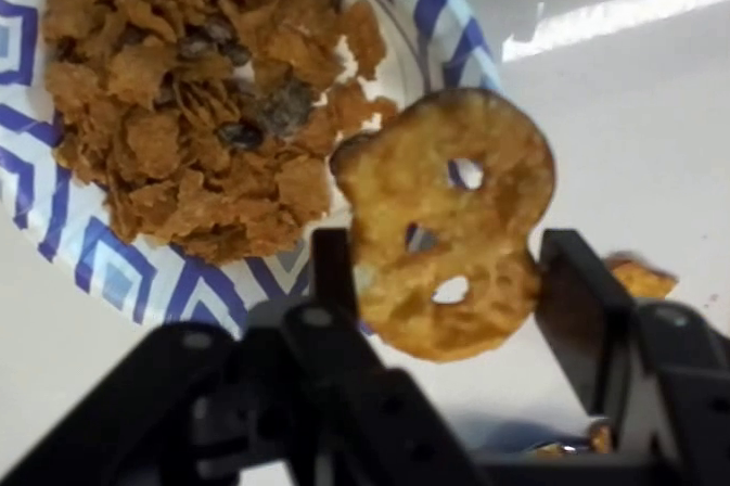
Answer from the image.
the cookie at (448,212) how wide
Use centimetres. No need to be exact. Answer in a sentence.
For the cookie at (448,212), the width is 4 centimetres.
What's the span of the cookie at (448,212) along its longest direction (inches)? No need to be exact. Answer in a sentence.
Along its longest axis, the cookie at (448,212) measures 2 inches.
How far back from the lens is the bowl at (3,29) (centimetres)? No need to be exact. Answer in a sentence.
In camera coordinates, the bowl at (3,29) has a depth of 21 centimetres.
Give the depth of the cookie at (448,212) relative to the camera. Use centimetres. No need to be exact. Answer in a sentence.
The cookie at (448,212) lies at roughly 16 centimetres from the camera.
